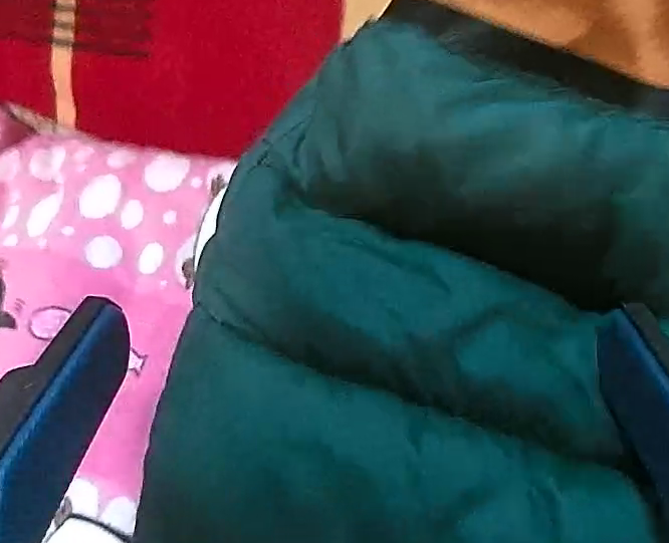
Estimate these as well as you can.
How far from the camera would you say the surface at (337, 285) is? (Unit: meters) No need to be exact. 0.12 m
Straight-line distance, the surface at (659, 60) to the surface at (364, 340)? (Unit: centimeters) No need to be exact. 17 cm
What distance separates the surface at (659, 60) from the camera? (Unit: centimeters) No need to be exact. 20 cm
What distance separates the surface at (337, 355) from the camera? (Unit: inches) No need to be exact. 5 in
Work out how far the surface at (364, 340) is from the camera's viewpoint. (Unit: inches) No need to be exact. 5 in
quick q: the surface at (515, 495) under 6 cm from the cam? no
